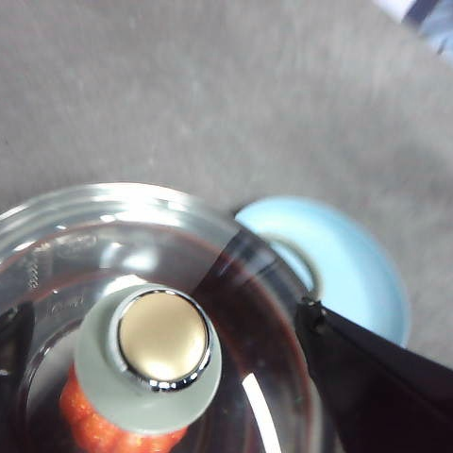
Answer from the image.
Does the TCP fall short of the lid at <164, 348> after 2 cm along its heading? yes
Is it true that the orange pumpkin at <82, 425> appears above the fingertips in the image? no
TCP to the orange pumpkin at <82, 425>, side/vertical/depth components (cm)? left 3.8 cm, down 8.2 cm, forward 3.7 cm
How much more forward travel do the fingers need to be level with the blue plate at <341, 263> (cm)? around 30.6 cm
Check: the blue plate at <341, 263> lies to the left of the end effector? no
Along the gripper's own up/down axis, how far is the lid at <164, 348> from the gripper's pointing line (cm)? down 3.6 cm
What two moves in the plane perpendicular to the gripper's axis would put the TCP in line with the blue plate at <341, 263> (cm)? right 18.8 cm, down 12.8 cm
